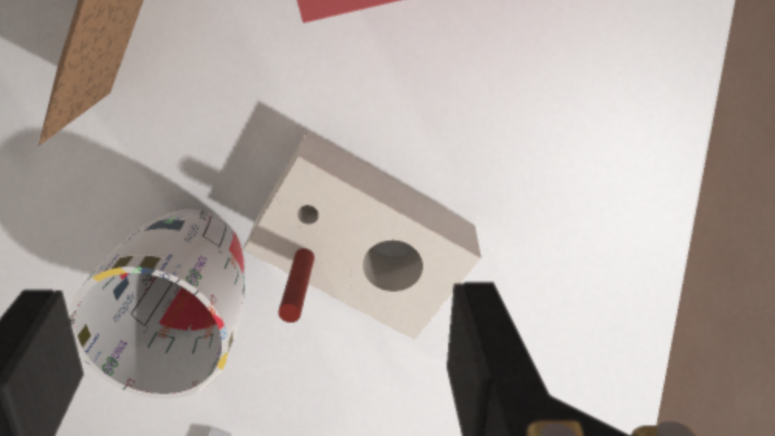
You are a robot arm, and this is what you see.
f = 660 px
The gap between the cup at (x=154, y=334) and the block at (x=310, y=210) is 0.7 cm.
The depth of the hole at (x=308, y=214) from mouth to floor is 1.2 cm.
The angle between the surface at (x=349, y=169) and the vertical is 0°.
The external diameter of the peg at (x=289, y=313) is 1.1 cm.
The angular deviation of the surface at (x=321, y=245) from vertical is 89°.
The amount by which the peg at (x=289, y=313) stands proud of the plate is 5.1 cm.
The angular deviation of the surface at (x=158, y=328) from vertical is 8°.
